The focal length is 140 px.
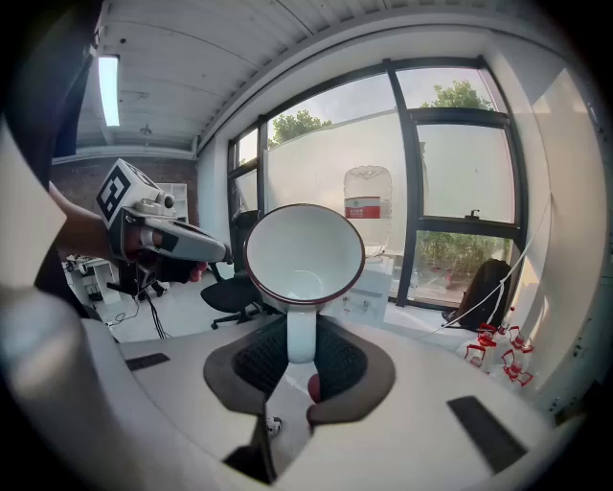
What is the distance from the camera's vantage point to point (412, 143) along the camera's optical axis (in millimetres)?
793

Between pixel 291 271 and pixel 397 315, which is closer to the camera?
pixel 291 271

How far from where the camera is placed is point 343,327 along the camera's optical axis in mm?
82

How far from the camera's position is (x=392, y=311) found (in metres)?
0.963

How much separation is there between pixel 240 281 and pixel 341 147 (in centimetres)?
157.5

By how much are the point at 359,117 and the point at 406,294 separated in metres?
1.613

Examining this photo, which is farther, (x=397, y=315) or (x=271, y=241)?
(x=397, y=315)

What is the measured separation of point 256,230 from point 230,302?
1162 mm

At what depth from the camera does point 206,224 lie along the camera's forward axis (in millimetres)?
2650

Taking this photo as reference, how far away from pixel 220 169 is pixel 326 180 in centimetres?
214.7

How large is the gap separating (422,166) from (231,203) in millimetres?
2835

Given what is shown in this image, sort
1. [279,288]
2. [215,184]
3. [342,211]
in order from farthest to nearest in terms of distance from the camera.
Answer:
[215,184]
[342,211]
[279,288]

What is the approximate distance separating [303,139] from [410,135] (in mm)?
1119

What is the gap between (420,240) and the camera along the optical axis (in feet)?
3.051

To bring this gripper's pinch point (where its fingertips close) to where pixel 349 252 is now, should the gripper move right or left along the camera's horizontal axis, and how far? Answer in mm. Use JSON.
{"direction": "right", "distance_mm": 39}

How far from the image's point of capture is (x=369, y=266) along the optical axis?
2.163 ft

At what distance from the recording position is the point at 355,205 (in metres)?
0.653

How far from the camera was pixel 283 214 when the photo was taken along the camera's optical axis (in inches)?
4.34

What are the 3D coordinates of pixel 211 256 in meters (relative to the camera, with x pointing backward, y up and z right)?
(-0.153, -0.016, -0.112)

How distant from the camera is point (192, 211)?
9.206 feet

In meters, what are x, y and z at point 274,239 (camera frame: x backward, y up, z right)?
(-0.104, 0.003, -0.023)

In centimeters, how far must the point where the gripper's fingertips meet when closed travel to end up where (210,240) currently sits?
12.4

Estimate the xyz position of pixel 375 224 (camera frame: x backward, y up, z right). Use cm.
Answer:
(-62.7, 8.6, 32.7)

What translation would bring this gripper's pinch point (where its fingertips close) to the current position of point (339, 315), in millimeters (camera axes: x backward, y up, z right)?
(-675, -372, 207)

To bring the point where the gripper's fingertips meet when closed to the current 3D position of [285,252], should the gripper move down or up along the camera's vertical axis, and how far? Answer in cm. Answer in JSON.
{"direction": "up", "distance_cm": 4.6}

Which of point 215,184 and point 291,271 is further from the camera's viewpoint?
point 215,184

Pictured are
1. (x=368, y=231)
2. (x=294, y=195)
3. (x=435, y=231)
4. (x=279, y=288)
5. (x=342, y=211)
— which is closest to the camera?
(x=279, y=288)
